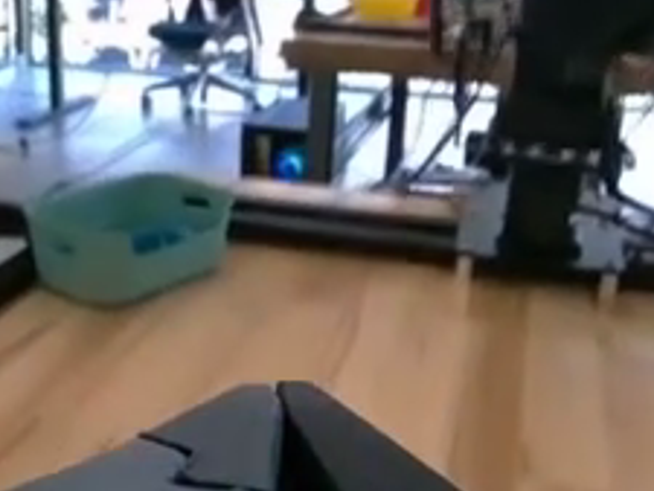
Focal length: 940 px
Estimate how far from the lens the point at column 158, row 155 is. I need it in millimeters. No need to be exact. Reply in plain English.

The camera is 3969 millimetres from the point at column 158, row 155.

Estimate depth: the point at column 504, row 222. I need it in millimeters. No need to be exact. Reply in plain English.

Maybe 791 millimetres.

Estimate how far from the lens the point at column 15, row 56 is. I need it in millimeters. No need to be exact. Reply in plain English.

4643 millimetres from the camera.

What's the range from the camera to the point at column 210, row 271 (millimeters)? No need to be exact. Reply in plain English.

Around 738 millimetres.

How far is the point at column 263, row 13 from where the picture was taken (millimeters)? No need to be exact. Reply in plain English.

The point at column 263, row 13 sits about 4240 millimetres away.

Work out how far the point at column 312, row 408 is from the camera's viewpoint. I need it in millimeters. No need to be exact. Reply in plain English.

Looks like 97 millimetres.

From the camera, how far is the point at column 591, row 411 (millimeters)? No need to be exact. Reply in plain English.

Looks like 577 millimetres.

